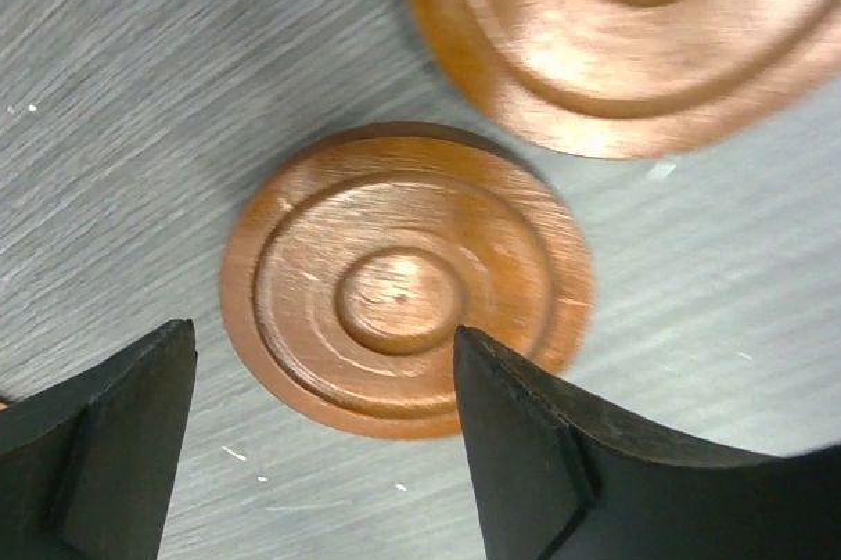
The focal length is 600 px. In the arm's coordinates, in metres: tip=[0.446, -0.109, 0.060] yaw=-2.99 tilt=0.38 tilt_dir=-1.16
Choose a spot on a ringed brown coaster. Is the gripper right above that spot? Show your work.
Ringed brown coaster: at (403, 240)
Where the gripper would land: (334, 272)
Error right in the image ~ 0.019 m
Error up in the image ~ 0.011 m
Image right, in the arm's axes = (cos(yaw), sin(yaw)) = (cos(-2.99), sin(-2.99)) = (-0.989, -0.151)
Image up, in the arm's axes = (-sin(yaw), cos(yaw)) = (0.151, -0.989)
Move = error right * image right + error up * image up = 0.019 * (-0.989, -0.151) + 0.011 * (0.151, -0.989) = (-0.017, -0.014) m
New position = tip + move = (0.446, -0.109) + (-0.017, -0.014) = (0.429, -0.123) m
Length of the move = sqrt((-0.017)**2 + (-0.014)**2) = 0.022 m
Lined up (within 0.02 m)? 0.022 >= 0.02, so no
